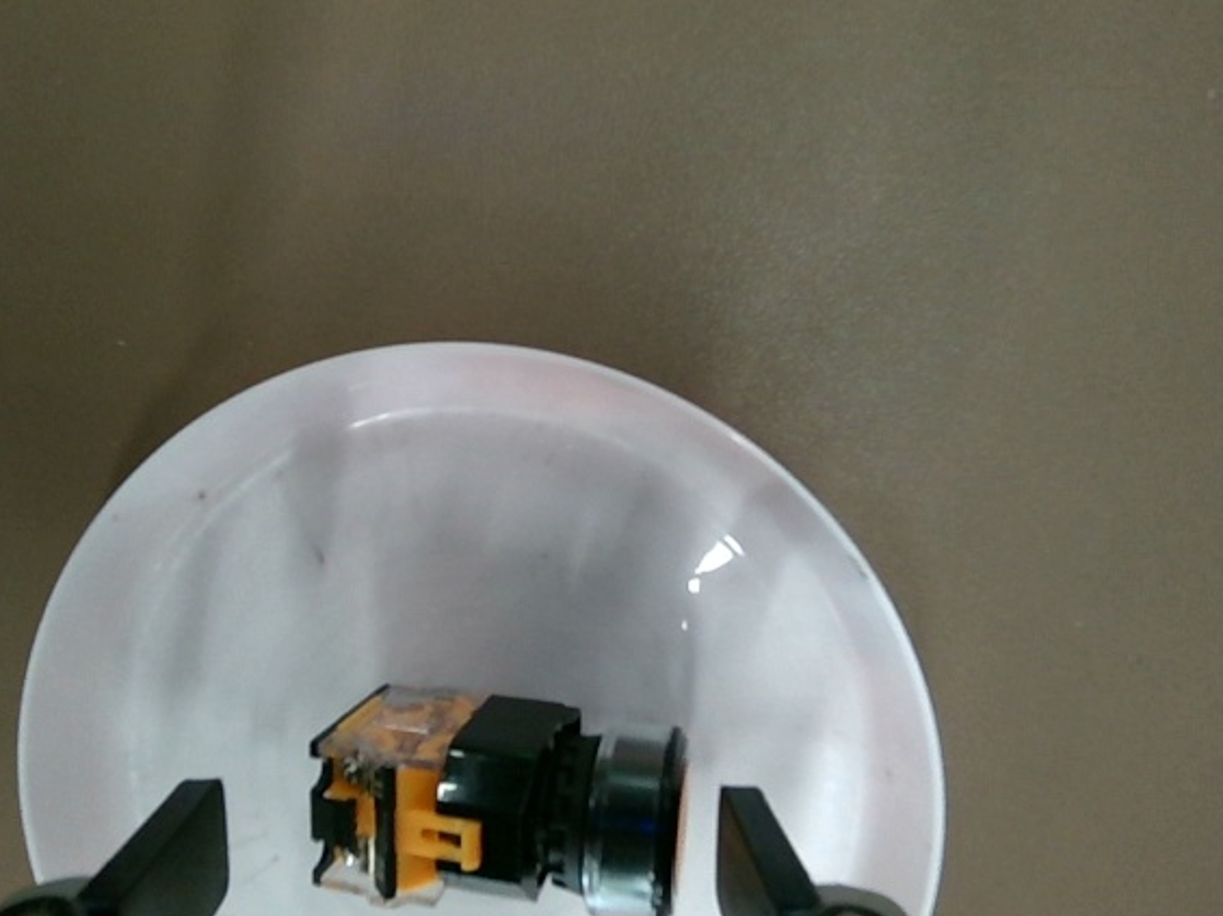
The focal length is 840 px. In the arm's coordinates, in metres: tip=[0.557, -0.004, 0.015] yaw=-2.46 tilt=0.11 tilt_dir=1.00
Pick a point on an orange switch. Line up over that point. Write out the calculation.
Orange switch: pixel (488, 802)
Going straight down, the gripper lands at: (480, 806)
Gap right in the picture: about 0.005 m
Gap up in the picture: about 0.010 m
Picture right, in the arm's axes = (cos(yaw), sin(yaw)) = (cos(-2.46), sin(-2.46)) = (-0.777, -0.630)
Picture up, in the arm's axes = (-sin(yaw), cos(yaw)) = (0.630, -0.777)
Move = gap right * picture right + gap up * picture up = 0.005 * (-0.777, -0.630) + 0.010 * (0.630, -0.777) = (0.002, -0.011) m
Goal = tip + move = (0.557, -0.004) + (0.002, -0.011) = (0.559, -0.015) m
Distance to move = sqrt(0.002^2 + (-0.011)^2) = 0.011 m
Lined up to begin with (within 0.02 m)? 0.011 < 0.02, so yes
